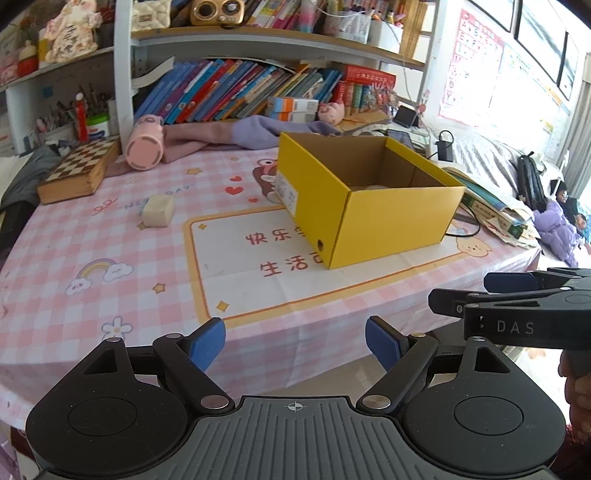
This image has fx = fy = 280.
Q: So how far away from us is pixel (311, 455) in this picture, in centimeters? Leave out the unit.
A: 4.4
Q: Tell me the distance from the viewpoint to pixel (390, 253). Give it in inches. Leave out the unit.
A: 15.7
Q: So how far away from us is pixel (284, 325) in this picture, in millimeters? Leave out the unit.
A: 291
